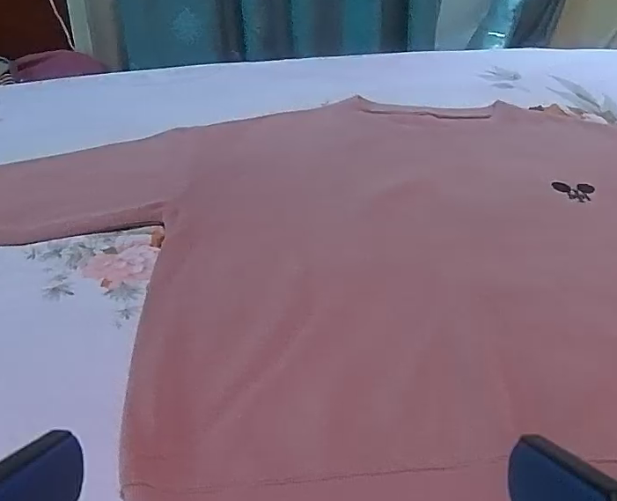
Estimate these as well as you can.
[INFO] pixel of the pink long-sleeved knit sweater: column 403, row 320
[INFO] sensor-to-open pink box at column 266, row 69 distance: not visible
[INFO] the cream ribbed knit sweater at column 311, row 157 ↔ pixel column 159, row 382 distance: not in frame
